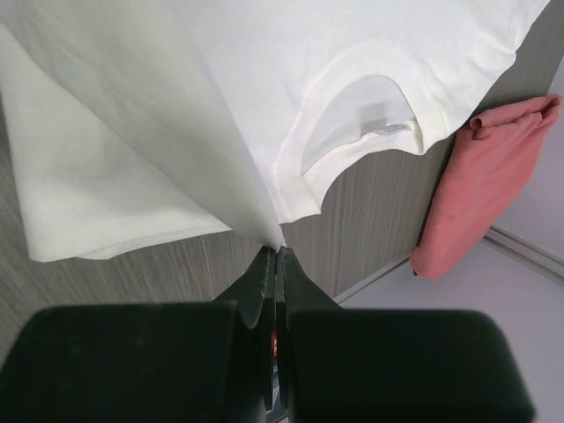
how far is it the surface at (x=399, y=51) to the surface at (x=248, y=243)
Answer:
0.195 m
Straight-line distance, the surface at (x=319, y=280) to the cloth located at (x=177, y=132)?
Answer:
0.253 m
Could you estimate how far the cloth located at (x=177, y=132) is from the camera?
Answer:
0.159 m
